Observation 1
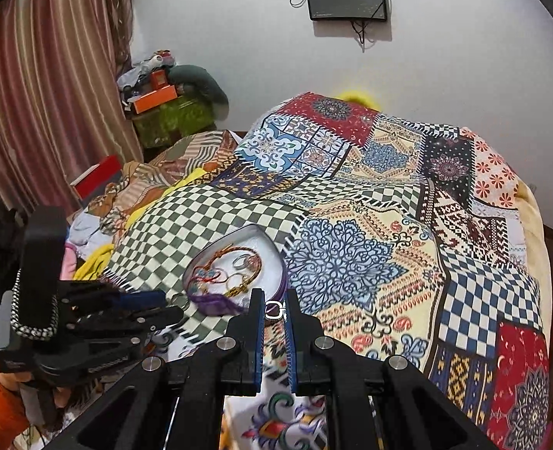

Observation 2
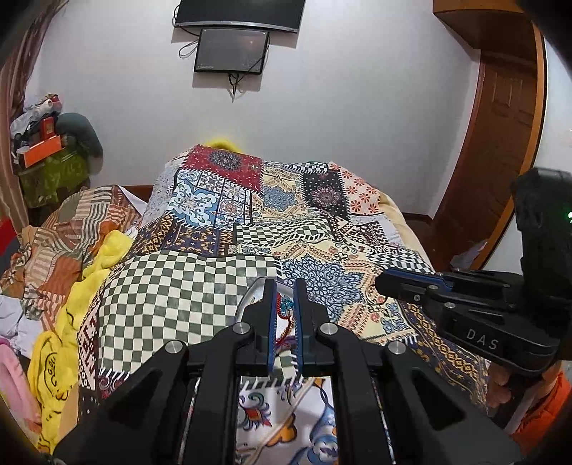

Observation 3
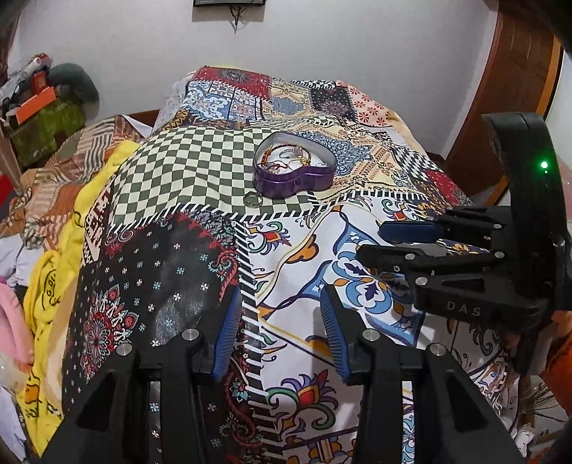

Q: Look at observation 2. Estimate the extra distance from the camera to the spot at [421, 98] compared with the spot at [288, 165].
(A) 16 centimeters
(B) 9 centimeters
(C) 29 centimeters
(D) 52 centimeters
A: D
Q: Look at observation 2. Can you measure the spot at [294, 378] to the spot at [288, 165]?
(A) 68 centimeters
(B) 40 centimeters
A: A
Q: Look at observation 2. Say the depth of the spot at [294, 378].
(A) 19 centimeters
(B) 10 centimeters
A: A
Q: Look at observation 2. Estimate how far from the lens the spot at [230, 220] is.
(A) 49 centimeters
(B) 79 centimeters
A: A
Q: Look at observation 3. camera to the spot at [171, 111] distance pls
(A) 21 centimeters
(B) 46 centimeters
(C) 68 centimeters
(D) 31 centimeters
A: B
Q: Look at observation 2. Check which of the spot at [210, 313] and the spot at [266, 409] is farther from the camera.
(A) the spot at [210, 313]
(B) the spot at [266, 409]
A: A
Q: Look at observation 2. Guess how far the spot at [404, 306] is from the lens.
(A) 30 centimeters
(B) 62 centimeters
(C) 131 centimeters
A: A
